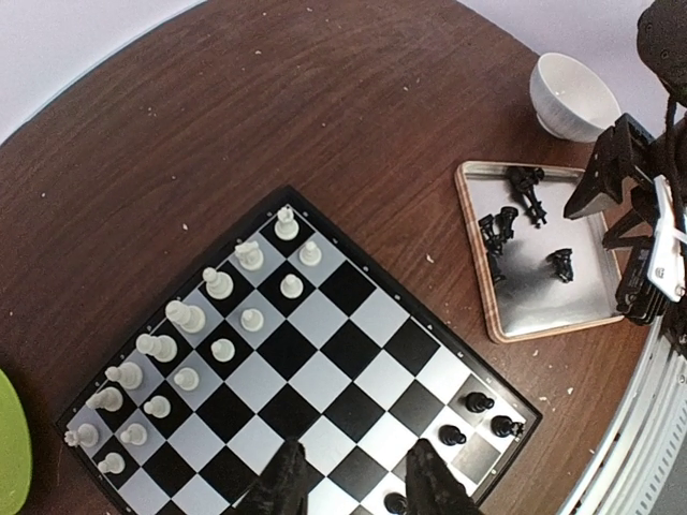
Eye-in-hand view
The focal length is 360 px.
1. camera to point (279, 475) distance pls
Estimated at 7.1 cm.
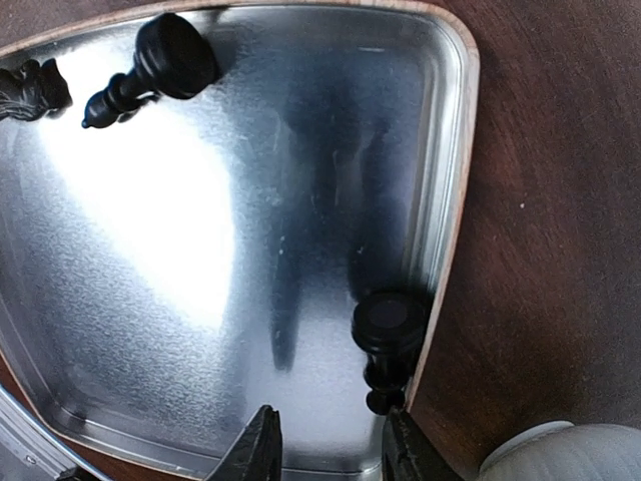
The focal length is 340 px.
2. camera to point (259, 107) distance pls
Estimated at 7.3 cm.
